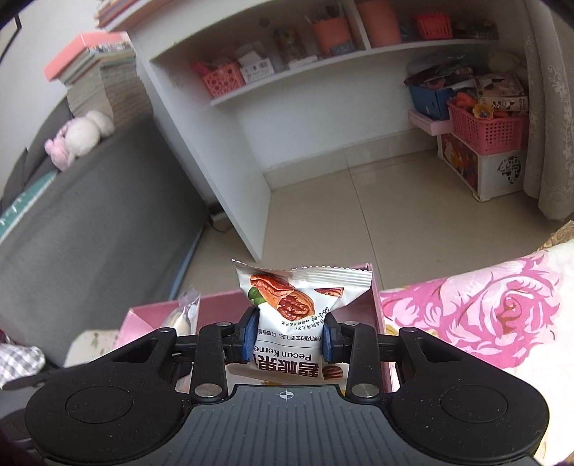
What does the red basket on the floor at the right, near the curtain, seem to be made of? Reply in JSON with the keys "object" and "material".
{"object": "red basket", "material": "plastic"}
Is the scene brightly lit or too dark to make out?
Brightly lit
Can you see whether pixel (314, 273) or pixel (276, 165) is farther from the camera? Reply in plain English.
Of the pair pixel (314, 273) and pixel (276, 165), the one farther out is pixel (276, 165).
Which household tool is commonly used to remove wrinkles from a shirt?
An iron
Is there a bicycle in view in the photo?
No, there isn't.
